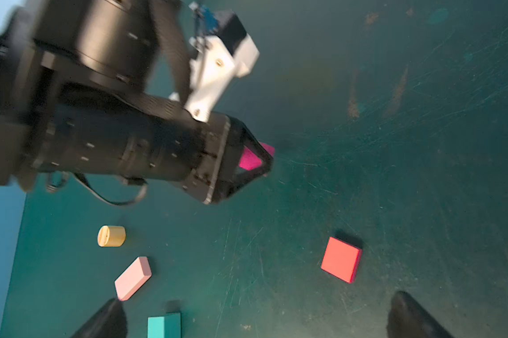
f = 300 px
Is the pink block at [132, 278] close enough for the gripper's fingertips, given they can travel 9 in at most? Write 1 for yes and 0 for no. 0
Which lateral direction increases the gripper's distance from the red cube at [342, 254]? Left.
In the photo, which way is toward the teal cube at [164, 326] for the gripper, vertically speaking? Down.
